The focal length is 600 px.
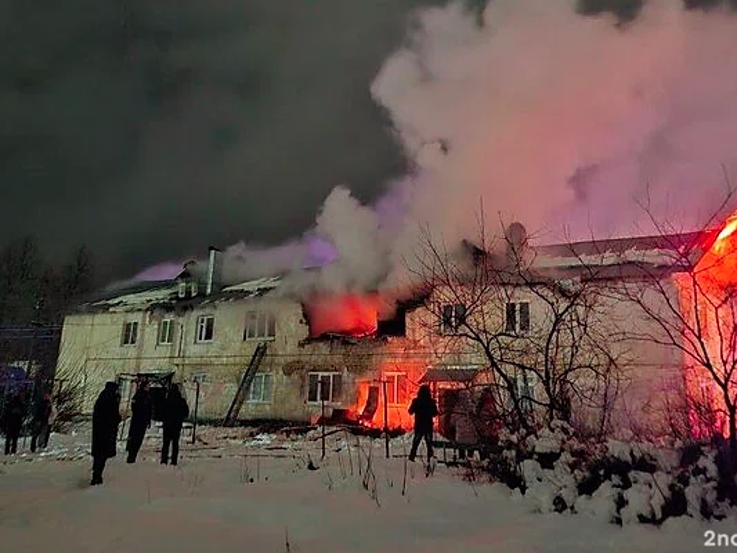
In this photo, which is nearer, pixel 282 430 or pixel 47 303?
pixel 282 430

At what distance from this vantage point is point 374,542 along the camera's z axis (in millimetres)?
6278

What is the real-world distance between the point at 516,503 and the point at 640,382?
1617 cm

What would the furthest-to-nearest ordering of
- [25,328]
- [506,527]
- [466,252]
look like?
[25,328] → [466,252] → [506,527]

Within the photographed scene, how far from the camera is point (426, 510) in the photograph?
25.5ft

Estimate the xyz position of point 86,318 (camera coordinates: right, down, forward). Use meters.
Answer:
(-16.15, 2.43, 35.03)

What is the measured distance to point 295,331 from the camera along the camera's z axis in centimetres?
2952

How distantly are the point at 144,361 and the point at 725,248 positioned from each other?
28.0 meters

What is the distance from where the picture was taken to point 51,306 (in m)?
43.8

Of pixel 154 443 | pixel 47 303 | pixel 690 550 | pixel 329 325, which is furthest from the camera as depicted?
pixel 47 303

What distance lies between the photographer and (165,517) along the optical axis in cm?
732

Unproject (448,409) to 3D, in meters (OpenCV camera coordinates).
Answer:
(3.09, 5.13, 23.02)

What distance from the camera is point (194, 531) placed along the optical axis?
6.74 m

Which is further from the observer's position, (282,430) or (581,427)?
(282,430)

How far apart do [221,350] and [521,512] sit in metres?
25.2

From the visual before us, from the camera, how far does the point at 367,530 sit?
679cm

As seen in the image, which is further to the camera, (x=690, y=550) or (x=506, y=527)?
(x=506, y=527)

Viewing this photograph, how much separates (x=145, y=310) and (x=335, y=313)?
11537mm

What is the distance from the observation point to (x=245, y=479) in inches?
413

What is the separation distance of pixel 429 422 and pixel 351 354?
47.6ft

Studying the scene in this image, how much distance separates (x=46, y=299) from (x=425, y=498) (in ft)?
142

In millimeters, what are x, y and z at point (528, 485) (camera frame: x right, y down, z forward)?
(2240, 2923, 8324)

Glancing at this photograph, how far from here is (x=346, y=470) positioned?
1121cm
